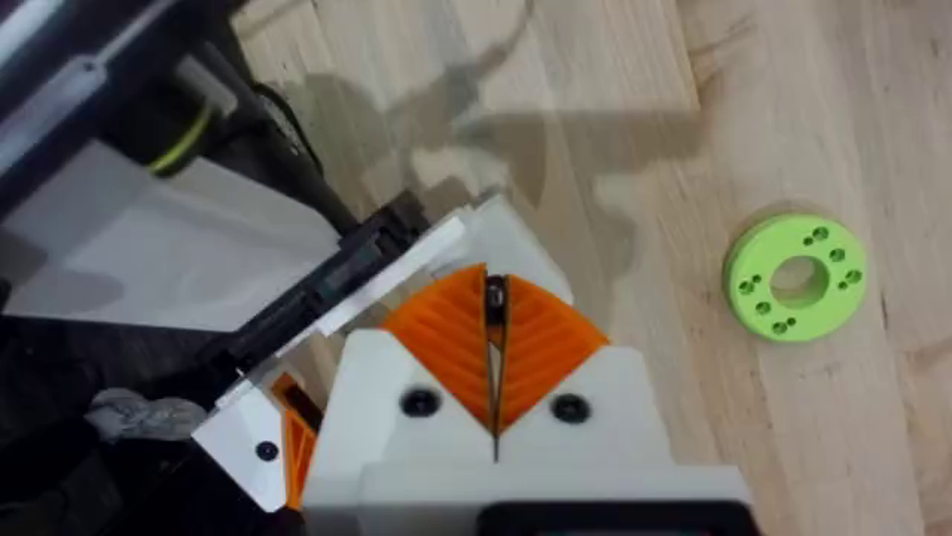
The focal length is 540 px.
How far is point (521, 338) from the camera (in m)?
0.164
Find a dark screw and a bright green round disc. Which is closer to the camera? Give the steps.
Dark screw: pixel (570, 407), depth ~ 13.6 cm
Bright green round disc: pixel (789, 313), depth ~ 37.2 cm
Compare the depths: 13.6 < 37.2
Answer: dark screw
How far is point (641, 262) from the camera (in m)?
0.393
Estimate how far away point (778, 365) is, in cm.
40.1
